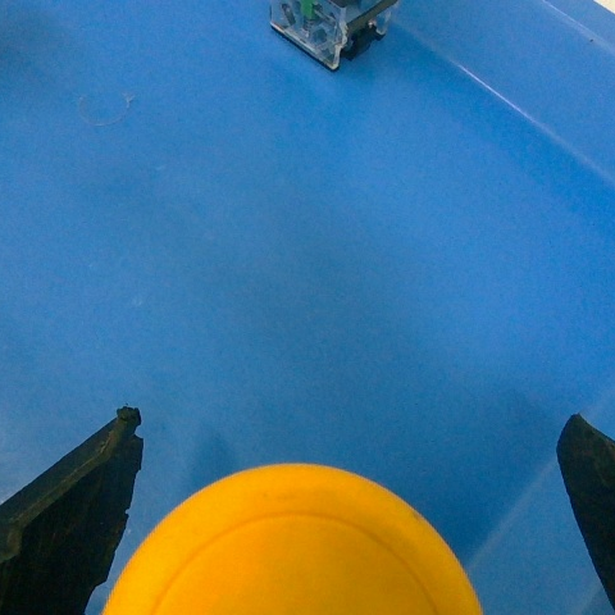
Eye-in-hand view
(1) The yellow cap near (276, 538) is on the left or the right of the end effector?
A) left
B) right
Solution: A)
